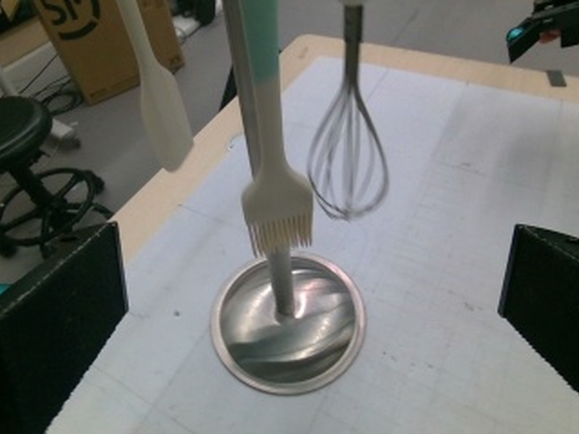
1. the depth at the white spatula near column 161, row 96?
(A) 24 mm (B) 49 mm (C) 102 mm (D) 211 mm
(D)
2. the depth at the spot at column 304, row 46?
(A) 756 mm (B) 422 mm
(A)
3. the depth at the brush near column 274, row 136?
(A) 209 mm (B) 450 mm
(A)
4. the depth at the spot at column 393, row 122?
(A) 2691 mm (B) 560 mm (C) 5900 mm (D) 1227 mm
(B)
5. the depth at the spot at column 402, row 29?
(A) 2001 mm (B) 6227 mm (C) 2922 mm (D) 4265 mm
(A)
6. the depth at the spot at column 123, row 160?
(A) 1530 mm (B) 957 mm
(A)
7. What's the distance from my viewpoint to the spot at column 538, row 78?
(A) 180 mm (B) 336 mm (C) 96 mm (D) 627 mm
(D)
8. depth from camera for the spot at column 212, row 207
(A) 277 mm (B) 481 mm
(B)
